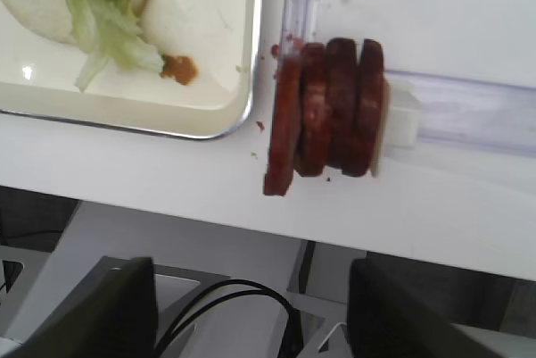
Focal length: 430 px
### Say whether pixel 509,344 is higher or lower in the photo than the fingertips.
Pixel 509,344 is lower in the photo.

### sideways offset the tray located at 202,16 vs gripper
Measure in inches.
Roughly 1.0 in left.

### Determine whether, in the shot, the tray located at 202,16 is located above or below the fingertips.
The tray located at 202,16 appears above the fingertips in the shot.

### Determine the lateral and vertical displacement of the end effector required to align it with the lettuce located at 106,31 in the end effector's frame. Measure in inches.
It's 2.7 in left and 2.4 in up in the gripper's frame.

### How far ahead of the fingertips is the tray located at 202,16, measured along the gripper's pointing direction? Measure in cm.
The tray located at 202,16: 14.1 cm.

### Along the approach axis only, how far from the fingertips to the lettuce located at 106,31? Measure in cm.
Close to 11.7 cm.

